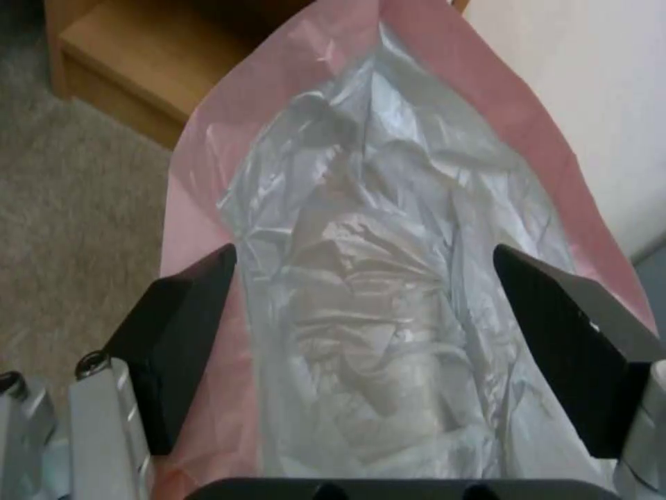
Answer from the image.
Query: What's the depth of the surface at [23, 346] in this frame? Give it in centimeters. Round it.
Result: I'd estimate 31 cm.
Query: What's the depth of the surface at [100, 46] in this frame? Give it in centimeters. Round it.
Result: I'd estimate 42 cm.
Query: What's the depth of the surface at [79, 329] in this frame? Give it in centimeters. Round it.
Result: I'd estimate 34 cm.
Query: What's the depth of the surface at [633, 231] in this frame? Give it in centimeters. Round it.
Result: I'd estimate 87 cm.
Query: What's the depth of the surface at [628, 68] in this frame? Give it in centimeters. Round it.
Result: I'd estimate 65 cm.
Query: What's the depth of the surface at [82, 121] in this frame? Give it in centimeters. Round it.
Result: I'd estimate 43 cm.
